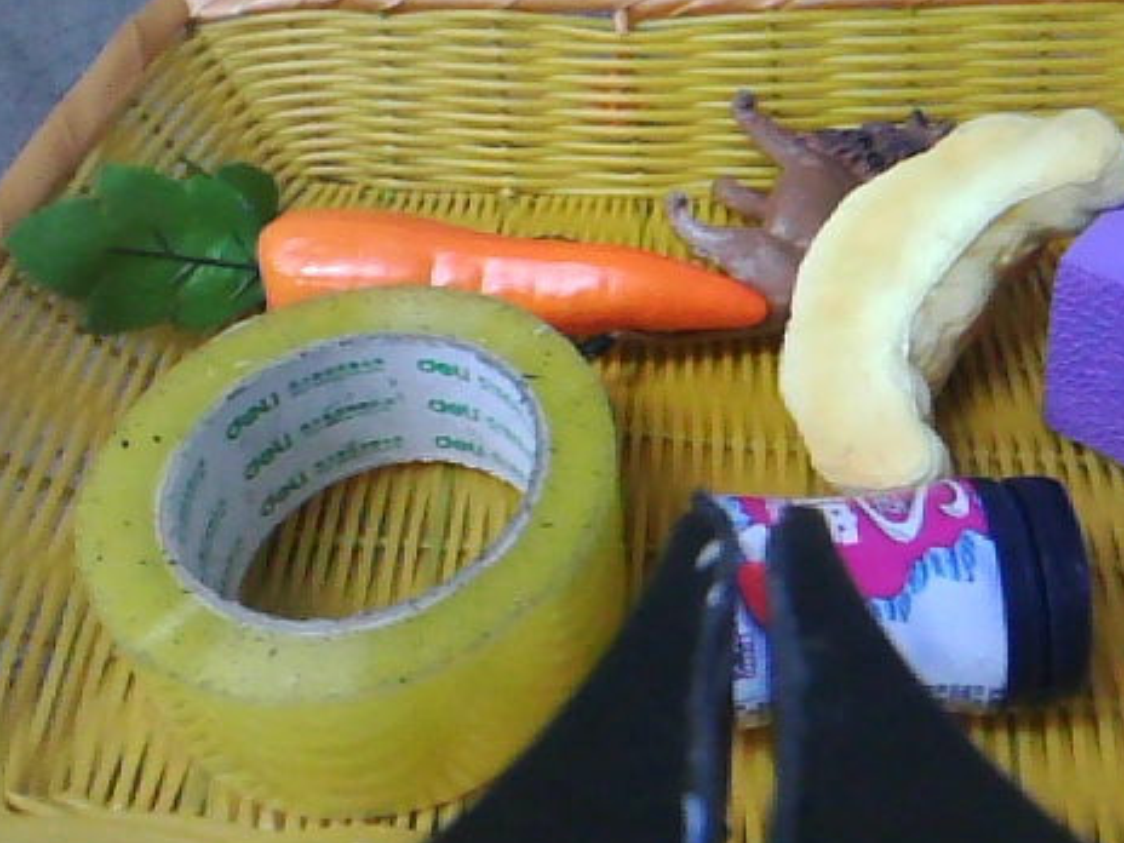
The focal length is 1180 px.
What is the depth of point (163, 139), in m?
0.361
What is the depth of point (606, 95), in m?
0.390
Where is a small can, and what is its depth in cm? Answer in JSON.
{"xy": [965, 568], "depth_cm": 23.9}
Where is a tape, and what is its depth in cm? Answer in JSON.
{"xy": [374, 713], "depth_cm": 22.5}
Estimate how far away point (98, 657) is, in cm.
27.4
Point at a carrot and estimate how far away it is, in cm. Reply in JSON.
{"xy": [589, 289], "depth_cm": 32.6}
